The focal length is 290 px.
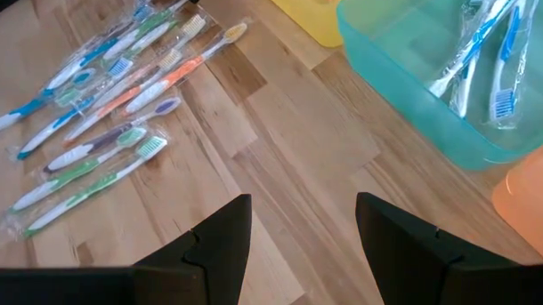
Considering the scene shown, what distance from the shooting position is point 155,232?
286mm

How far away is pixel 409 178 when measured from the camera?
0.24 metres

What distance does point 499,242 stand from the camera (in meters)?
0.21

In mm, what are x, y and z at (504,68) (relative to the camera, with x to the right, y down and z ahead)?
(211, -77, 251)

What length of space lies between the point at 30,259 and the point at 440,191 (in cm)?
40.9

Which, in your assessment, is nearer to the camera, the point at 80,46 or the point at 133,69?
the point at 133,69

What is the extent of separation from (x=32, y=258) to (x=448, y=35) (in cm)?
48.9

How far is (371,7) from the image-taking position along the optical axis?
0.27 m

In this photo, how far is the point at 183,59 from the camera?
363mm

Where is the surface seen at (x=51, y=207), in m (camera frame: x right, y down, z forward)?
(-0.244, 0.061, 0.325)

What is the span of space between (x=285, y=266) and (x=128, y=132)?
8.85 inches

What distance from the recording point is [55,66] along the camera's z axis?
0.42m

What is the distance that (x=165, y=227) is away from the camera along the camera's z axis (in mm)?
285

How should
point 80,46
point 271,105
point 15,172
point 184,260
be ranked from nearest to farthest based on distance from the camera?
point 184,260 → point 271,105 → point 15,172 → point 80,46

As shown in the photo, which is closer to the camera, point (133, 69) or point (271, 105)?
point (271, 105)

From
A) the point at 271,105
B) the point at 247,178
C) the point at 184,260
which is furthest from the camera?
the point at 271,105

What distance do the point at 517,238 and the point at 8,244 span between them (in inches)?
19.23

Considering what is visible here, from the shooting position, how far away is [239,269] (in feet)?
0.28

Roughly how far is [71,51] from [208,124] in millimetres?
271

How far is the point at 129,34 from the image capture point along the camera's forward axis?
0.40 m

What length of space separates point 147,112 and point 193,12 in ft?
0.50

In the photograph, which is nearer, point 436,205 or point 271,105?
point 436,205

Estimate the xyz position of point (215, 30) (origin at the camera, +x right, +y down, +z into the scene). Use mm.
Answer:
(-70, -155, 368)
